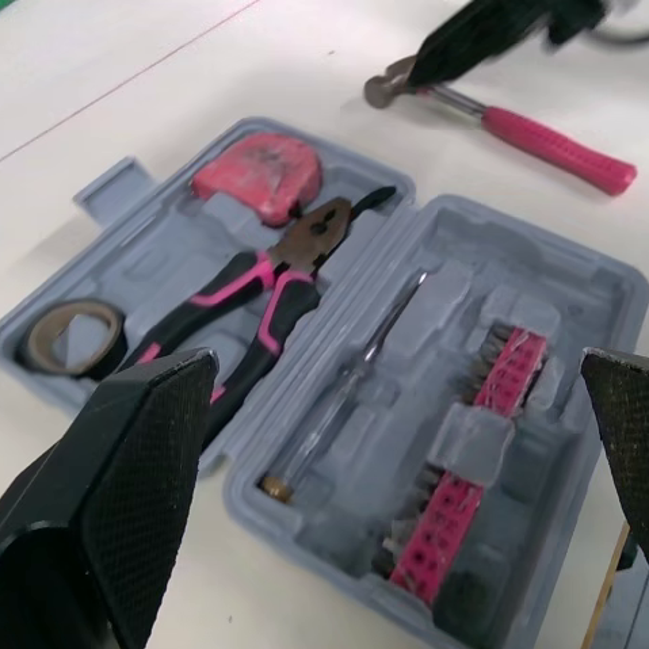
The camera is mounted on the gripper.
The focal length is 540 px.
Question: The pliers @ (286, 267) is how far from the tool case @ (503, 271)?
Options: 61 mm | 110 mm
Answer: 110 mm

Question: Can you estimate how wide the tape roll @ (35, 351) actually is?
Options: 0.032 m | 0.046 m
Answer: 0.046 m

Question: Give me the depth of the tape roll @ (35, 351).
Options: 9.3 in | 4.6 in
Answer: 9.3 in

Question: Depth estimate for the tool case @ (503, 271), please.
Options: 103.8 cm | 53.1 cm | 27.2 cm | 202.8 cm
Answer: 27.2 cm

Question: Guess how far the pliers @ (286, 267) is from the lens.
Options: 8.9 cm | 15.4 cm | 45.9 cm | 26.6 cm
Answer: 26.6 cm

